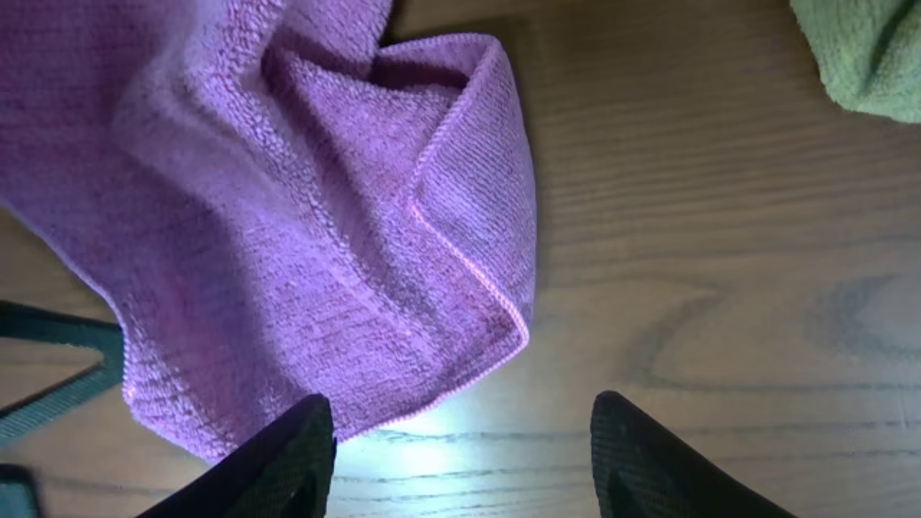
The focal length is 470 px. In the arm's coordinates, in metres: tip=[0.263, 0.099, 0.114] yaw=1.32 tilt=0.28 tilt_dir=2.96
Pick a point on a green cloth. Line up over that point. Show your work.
Green cloth: at (861, 33)
Going straight down, the gripper lands at: (462, 302)
Error right in the image ≈ 0.150 m
Error up in the image ≈ 0.107 m
Image right, in the arm's axes = (cos(yaw), sin(yaw)) = (cos(1.32), sin(1.32)) = (0.248, 0.969)
Image up, in the arm's axes = (-sin(yaw), cos(yaw)) = (-0.969, 0.248)
Move = error right × image right + error up × image up = 0.150 × (0.248, 0.969) + 0.107 × (-0.969, 0.248) = (-0.066, 0.172) m
Target = tip + move = (0.263, 0.099) + (-0.066, 0.172) = (0.197, 0.271) m
Length of the move = √((-0.066)² + 0.172²) = 0.184 m
Lined up before the move (within 0.02 m)? 0.184 ≥ 0.02, so no
